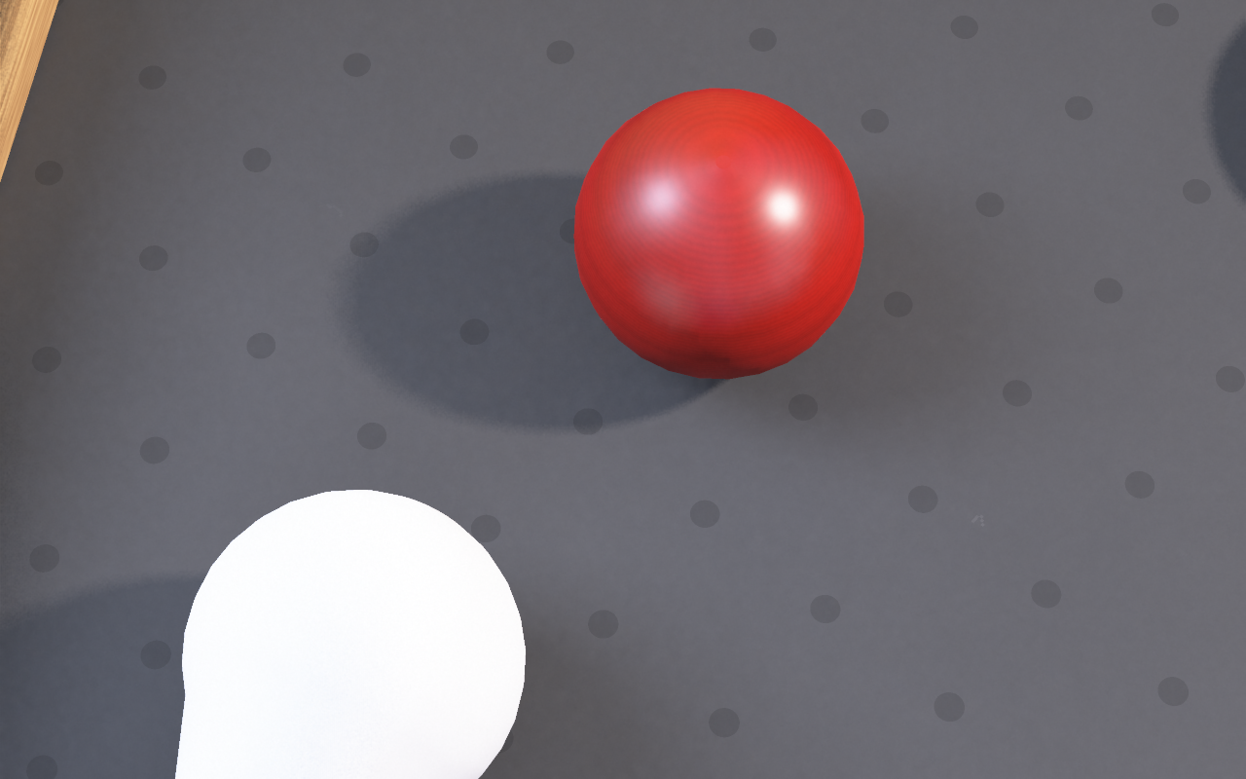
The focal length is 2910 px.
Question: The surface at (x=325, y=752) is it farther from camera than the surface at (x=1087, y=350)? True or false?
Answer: False.

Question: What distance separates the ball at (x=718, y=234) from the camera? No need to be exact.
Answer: ~41 centimetres.

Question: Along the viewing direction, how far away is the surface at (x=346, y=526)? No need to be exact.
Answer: ~39 centimetres.

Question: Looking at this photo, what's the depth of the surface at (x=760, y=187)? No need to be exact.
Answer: ~41 centimetres.

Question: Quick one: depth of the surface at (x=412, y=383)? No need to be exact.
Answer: ~44 centimetres.

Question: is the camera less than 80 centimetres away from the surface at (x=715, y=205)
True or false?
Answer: True.

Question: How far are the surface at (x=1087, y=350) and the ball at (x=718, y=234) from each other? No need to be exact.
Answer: ~7 centimetres.

